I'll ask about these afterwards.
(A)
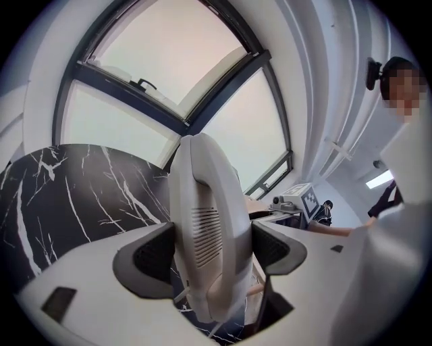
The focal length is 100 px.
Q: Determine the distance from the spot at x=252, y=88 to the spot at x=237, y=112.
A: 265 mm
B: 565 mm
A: A
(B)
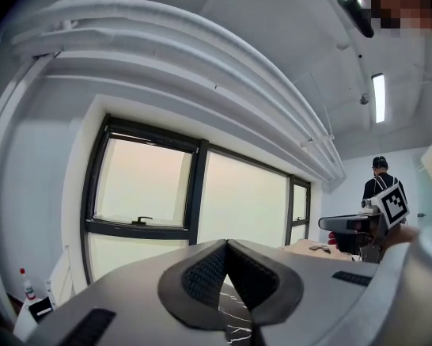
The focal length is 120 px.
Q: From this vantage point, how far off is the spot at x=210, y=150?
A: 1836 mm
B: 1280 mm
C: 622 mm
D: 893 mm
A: B
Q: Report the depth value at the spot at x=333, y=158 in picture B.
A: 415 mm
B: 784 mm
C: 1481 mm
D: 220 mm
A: C
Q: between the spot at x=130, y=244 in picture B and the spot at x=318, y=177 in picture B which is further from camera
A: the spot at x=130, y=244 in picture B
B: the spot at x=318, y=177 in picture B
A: B
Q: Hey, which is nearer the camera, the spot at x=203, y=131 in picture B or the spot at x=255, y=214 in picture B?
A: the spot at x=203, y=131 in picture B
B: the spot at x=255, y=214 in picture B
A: A
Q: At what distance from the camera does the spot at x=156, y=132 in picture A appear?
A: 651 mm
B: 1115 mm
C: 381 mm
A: A
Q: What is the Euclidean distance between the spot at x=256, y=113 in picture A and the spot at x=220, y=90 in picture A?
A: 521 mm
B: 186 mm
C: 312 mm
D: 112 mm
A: A
